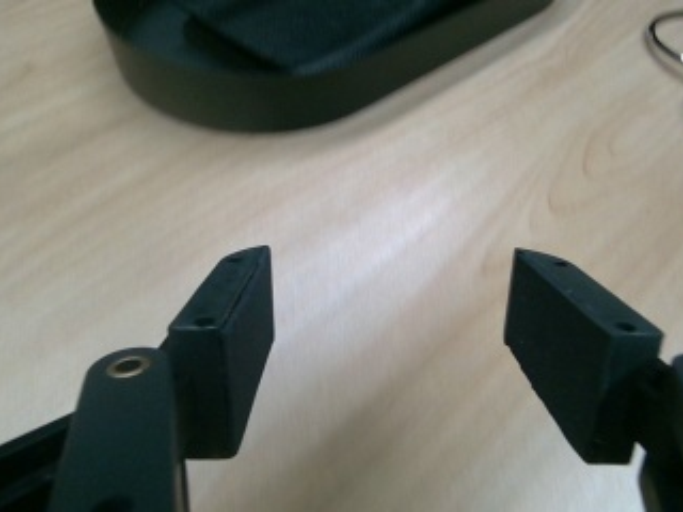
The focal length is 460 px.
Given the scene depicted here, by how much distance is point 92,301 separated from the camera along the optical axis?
15.6cm

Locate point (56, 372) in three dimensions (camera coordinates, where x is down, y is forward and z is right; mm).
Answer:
(36, 142, -87)

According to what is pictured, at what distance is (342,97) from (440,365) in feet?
0.401

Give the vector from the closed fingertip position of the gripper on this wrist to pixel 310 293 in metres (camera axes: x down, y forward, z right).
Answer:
(0.005, 0.049, -0.021)

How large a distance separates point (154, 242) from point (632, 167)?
0.675 ft

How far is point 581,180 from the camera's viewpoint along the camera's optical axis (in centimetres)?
20.0

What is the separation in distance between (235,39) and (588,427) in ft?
0.728

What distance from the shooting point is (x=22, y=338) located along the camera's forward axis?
5.80 inches

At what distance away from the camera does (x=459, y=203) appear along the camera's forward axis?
0.189m

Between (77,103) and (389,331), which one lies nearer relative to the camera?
(389,331)

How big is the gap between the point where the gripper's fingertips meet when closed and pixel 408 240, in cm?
6.7

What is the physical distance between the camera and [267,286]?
0.099 metres

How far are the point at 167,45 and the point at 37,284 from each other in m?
0.142

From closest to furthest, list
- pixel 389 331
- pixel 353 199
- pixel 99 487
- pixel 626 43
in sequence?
pixel 99 487 → pixel 389 331 → pixel 353 199 → pixel 626 43

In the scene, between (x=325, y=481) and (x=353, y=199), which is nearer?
(x=325, y=481)

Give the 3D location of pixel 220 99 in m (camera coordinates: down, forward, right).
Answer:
(-0.064, 0.189, -0.049)

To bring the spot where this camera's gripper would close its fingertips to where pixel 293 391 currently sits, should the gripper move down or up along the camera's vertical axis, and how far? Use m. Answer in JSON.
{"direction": "down", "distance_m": 0.034}

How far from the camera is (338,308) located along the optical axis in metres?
0.159

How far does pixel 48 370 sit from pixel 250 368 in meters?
0.094

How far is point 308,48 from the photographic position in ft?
0.725

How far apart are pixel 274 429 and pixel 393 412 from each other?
0.118 ft

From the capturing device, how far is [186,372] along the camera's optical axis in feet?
0.236

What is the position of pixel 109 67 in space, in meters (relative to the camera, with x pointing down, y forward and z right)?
(-0.093, 0.228, -0.114)

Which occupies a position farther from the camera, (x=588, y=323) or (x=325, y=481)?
(x=325, y=481)

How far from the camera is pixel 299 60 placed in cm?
21.0

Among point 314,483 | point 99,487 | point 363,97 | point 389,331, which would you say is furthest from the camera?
point 363,97

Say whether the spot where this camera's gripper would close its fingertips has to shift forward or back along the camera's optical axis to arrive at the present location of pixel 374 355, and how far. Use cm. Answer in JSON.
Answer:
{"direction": "forward", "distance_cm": 3.7}
